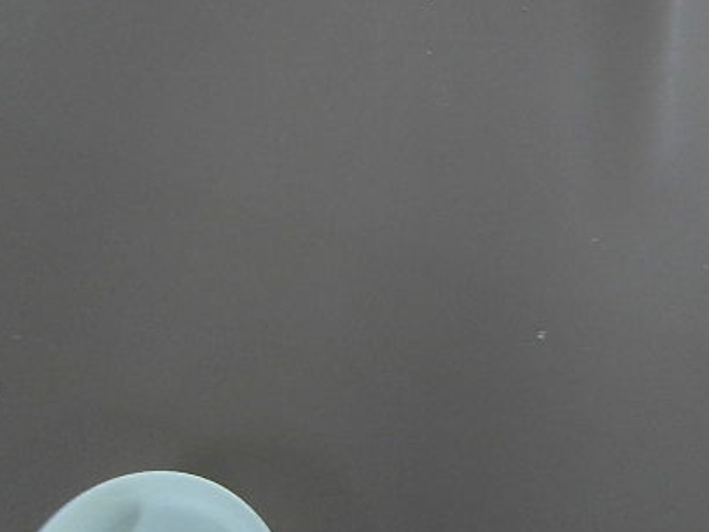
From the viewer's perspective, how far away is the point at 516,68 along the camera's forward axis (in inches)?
19.47

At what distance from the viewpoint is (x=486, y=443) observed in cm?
43.9

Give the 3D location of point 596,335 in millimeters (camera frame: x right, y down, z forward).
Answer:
(139, 40, 461)

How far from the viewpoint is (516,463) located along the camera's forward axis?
43.9cm

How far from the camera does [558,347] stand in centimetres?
45.6

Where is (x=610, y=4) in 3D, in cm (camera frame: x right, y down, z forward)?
(16.8, -17.2, 51.4)

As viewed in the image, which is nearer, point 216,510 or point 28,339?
point 216,510

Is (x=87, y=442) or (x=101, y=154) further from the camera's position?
(x=101, y=154)

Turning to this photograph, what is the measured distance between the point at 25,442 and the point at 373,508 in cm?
17.4

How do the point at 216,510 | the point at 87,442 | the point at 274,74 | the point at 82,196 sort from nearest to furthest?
the point at 216,510 → the point at 87,442 → the point at 82,196 → the point at 274,74

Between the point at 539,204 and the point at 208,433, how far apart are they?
22.6cm

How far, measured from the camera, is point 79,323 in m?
0.428

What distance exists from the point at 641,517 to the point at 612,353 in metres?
0.089

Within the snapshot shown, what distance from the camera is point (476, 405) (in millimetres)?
443

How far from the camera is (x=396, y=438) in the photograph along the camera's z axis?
434 mm

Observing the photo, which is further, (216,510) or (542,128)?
(542,128)

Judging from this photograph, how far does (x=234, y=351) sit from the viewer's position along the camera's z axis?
0.434 meters

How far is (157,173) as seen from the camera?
452mm

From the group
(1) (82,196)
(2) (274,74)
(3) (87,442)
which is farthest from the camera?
(2) (274,74)

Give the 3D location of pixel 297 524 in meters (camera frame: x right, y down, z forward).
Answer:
(-0.028, 0.129, 0.418)

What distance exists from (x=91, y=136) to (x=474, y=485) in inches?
11.03

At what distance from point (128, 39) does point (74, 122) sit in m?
0.059

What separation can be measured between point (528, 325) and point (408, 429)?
0.090 meters
